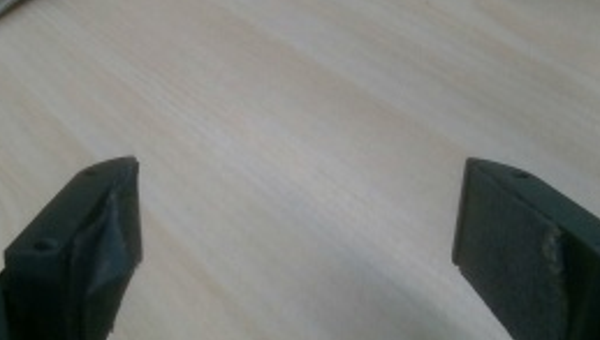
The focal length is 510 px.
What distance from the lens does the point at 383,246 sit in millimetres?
152

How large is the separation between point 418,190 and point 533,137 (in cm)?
4.0

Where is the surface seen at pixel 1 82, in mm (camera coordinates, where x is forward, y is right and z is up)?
(205, -130, 38)

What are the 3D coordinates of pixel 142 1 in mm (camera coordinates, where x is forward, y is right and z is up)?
(217, -71, 76)

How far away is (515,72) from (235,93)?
97 millimetres

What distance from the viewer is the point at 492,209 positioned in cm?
9.1

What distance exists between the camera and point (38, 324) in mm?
65

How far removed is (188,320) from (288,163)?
2.33 inches

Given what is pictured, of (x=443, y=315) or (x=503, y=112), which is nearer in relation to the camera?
(x=443, y=315)

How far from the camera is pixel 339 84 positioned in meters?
0.18

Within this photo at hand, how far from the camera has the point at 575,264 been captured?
0.241ft

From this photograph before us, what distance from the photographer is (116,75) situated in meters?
0.20

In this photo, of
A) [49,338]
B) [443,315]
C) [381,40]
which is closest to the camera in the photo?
[49,338]

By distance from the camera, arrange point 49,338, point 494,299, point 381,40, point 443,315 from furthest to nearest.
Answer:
point 381,40, point 443,315, point 494,299, point 49,338

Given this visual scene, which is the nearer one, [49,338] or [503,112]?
[49,338]

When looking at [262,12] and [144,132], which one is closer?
[144,132]

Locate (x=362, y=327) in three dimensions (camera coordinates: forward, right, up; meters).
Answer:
(0.142, 0.017, -0.043)

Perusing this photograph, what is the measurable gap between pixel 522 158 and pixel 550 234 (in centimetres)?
8.9

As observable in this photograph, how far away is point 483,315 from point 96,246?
4.19 inches

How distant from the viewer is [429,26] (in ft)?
0.62

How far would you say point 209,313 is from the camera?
14.8 centimetres

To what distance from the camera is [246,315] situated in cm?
14.7

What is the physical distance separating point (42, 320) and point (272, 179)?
107 mm
